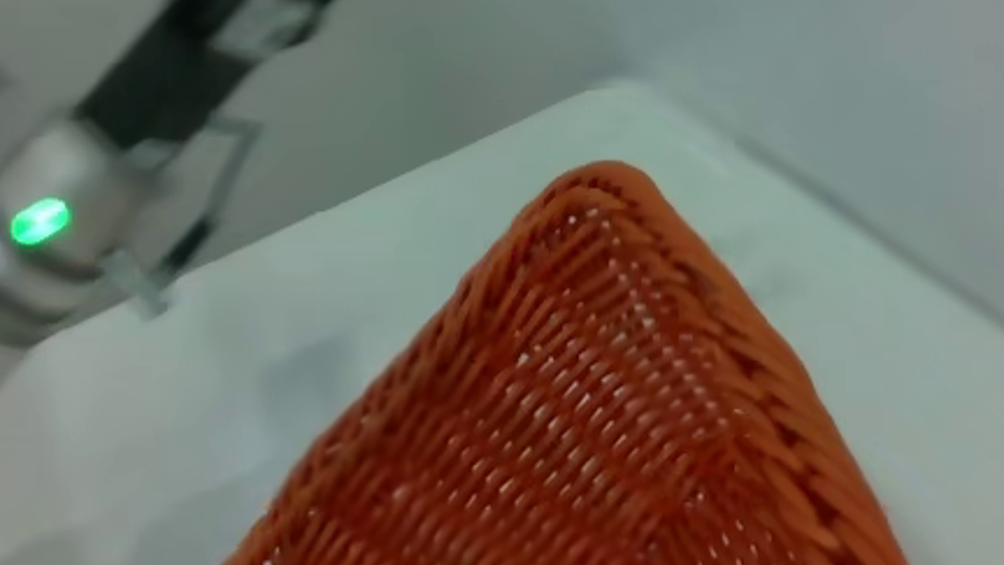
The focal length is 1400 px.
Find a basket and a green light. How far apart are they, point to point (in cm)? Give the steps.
Basket: pixel (586, 526), depth ≈ 49.1 cm
Green light: pixel (40, 222), depth ≈ 48.9 cm
Difference across the image ≈ 21.6 cm
Depth difference = 49.1 - 48.9 = 0.2 cm
Distance = √(difference across the image² + depth difference²) = √(21.6² + 0.2²) = 21.6 cm
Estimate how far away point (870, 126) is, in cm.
60.9
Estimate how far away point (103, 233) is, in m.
0.50
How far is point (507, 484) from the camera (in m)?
0.49
